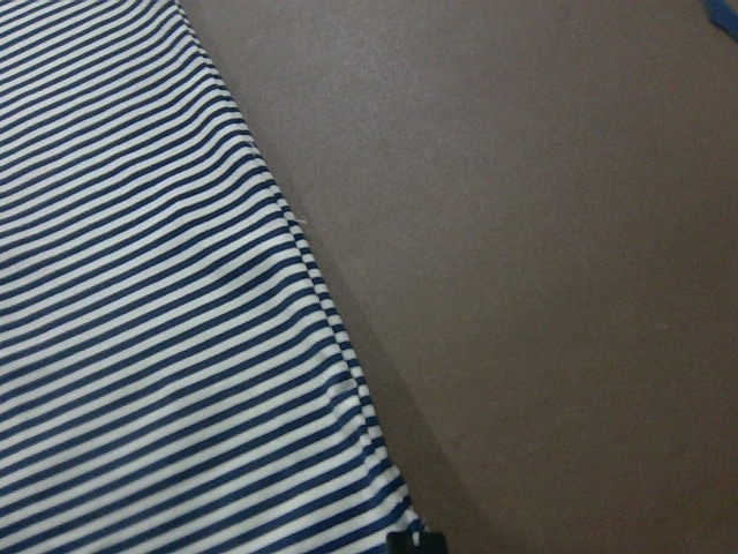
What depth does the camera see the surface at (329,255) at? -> Around 19.5cm.
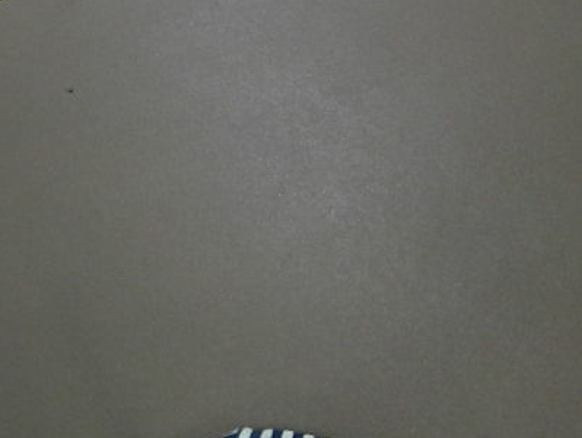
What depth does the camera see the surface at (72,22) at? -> Around 30.8cm.
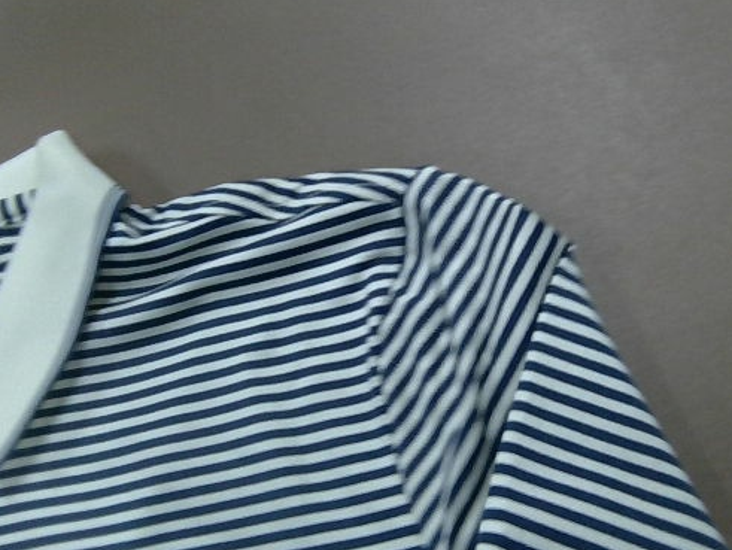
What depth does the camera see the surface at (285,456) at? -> Around 21.8cm.
